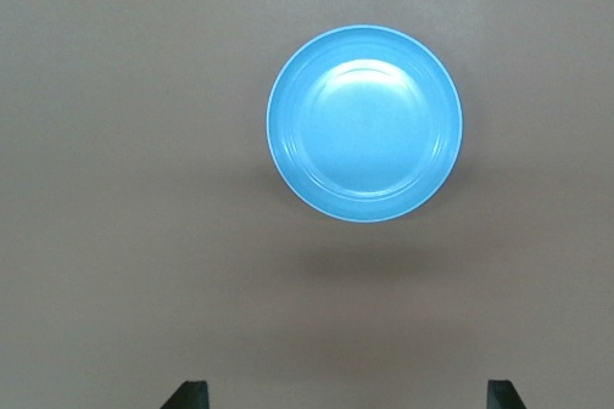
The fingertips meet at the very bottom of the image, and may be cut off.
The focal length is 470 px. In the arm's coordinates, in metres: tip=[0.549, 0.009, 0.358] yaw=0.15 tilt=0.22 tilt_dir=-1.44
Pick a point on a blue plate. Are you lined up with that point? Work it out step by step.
Blue plate: pixel (366, 110)
Spot straight below the gripper: (370, 170)
Error right in the image ≈ -0.003 m
Error up in the image ≈ 0.062 m
Image right, in the arm's axes = (cos(yaw), sin(yaw)) = (cos(0.15), sin(0.15)) = (0.989, 0.149)
Image up, in the arm's axes = (-sin(yaw), cos(yaw)) = (-0.149, 0.989)
Move = error right × image right + error up × image up = -0.003 × (0.989, 0.149) + 0.062 × (-0.149, 0.989) = (-0.012, 0.061) m
Target = tip + move = (0.549, 0.009) + (-0.012, 0.061) = (0.537, 0.070) m
Length of the move = √((-0.012)² + 0.061²) = 0.062 m
Lined up (within 0.02 m)? 0.062 ≥ 0.02, so no
